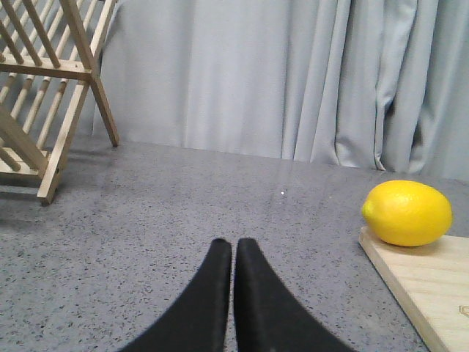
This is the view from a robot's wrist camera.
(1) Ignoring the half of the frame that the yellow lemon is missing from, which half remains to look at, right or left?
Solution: Right
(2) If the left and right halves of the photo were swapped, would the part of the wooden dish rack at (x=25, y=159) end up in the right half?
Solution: Yes
